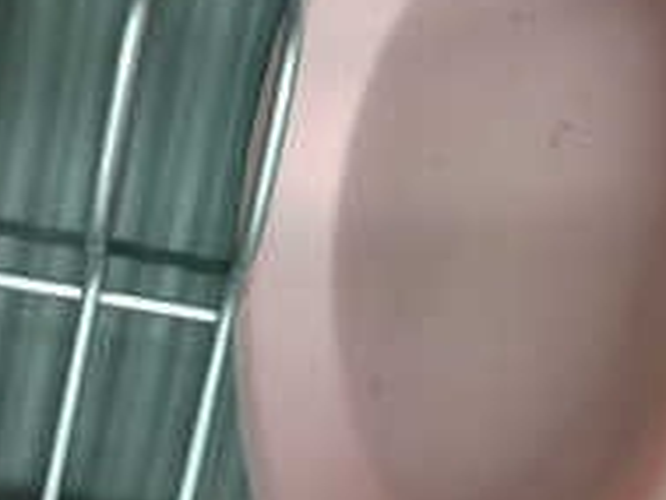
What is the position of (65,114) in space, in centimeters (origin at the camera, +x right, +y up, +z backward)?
(-6.2, 3.2, -25.5)

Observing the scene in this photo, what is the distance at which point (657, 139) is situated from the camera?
157 millimetres

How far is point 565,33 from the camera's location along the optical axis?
179mm

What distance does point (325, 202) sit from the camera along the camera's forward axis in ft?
0.777

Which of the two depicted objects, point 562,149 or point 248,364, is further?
point 248,364

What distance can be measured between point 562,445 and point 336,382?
0.229ft

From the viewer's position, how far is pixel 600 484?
154 mm

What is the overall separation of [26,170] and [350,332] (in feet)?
0.289

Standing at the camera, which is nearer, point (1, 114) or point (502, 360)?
point (502, 360)

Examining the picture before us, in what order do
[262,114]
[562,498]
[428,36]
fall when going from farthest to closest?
[262,114] > [428,36] > [562,498]

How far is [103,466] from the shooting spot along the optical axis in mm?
285

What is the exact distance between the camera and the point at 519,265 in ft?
0.609

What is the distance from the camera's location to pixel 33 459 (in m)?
0.280

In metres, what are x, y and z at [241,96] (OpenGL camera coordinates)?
(-0.022, 0.036, -0.256)

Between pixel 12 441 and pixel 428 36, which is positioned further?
pixel 12 441

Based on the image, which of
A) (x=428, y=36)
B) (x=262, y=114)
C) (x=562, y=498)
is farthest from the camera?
(x=262, y=114)

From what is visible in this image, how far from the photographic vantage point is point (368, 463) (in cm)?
21.6

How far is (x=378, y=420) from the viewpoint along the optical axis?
0.216 m

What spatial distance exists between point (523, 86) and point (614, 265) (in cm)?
4.1

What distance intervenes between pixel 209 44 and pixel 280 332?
0.070 m

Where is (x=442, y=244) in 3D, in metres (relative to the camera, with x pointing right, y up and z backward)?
(0.021, 0.001, -0.206)

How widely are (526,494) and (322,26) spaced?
0.108 metres

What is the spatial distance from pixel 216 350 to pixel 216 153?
47 millimetres
